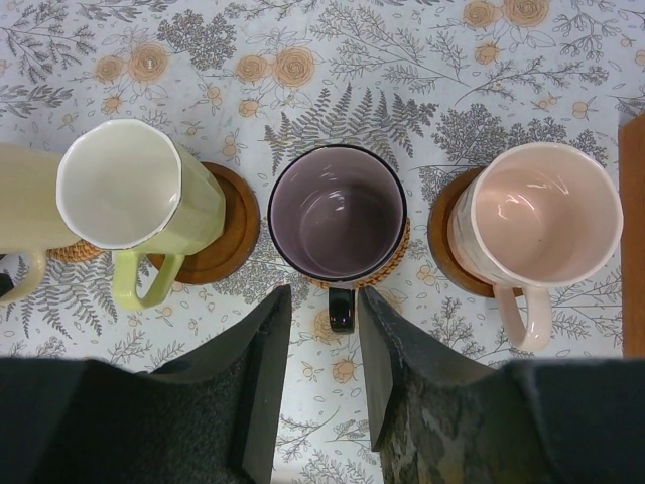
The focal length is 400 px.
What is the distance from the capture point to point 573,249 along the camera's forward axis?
26.1 centimetres

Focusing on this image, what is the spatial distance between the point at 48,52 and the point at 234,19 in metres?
0.196

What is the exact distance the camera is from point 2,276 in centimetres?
27.4

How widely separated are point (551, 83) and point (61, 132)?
0.460 meters

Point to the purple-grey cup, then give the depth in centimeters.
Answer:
(338, 212), 33.5 centimeters

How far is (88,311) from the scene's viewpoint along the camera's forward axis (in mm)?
359

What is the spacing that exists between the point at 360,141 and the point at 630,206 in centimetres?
22.4

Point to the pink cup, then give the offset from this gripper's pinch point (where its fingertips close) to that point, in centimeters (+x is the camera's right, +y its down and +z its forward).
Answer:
(539,216), offset (17.0, -4.3, 16.2)

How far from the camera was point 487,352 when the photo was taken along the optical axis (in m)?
0.318

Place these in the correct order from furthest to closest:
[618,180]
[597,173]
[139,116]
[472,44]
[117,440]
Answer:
[139,116] > [472,44] > [618,180] > [597,173] > [117,440]

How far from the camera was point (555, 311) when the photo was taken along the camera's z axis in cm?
31.6

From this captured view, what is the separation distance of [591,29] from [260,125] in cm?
30.4

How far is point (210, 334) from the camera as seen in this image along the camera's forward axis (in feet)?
1.130

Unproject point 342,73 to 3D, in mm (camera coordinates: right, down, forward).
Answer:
(15, -159, 361)

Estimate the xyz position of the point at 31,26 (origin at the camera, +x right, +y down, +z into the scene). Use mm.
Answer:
(-304, -227, 404)

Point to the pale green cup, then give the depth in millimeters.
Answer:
(132, 186), 298 millimeters

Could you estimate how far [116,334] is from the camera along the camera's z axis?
0.353 m

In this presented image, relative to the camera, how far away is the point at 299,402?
0.329 metres

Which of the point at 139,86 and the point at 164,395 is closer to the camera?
the point at 164,395

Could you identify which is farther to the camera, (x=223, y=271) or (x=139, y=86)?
(x=139, y=86)
